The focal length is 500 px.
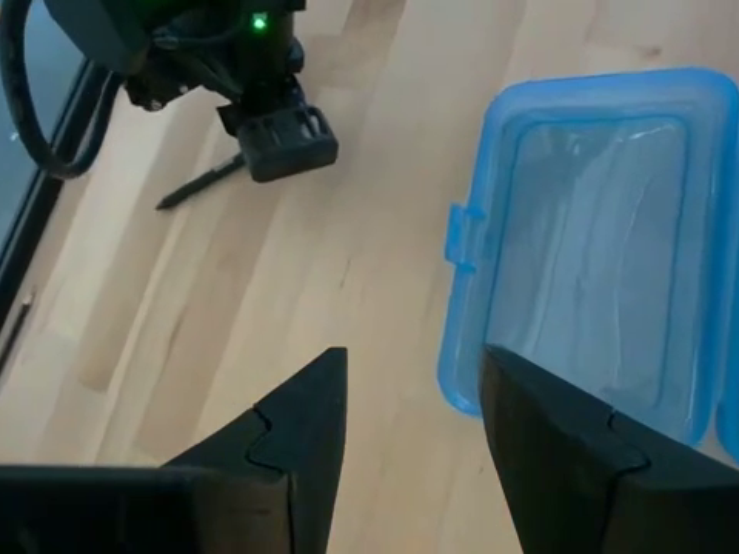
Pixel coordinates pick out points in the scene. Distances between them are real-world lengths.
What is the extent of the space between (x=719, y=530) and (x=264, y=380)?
0.335 metres

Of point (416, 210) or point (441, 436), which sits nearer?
point (441, 436)

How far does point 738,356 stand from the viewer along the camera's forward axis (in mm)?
271

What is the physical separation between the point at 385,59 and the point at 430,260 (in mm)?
172

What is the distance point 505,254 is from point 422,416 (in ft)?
0.385

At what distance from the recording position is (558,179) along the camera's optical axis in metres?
0.331

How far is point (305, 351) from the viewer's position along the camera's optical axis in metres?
0.352

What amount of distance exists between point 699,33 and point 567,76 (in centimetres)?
8.2

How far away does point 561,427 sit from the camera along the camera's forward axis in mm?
69

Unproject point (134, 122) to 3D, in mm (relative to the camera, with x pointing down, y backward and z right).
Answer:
(-146, -461, -221)

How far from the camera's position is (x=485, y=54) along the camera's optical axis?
371mm

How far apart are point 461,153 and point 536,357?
150 mm

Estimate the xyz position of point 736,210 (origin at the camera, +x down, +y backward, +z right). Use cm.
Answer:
(-3.7, -28.5, 20.6)

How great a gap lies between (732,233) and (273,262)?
292 mm

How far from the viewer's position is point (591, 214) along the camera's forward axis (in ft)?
1.047

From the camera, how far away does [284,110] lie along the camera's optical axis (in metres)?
0.311

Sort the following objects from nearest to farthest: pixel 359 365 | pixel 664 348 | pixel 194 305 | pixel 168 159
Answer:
pixel 664 348 → pixel 359 365 → pixel 194 305 → pixel 168 159

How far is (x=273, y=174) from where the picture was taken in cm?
30.5

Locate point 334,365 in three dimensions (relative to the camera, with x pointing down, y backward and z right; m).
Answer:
(0.017, -0.093, -0.007)

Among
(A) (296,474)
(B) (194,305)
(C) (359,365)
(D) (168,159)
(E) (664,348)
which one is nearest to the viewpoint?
(A) (296,474)

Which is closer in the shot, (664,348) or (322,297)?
(664,348)

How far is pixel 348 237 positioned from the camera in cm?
36.5

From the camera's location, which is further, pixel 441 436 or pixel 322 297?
pixel 322 297
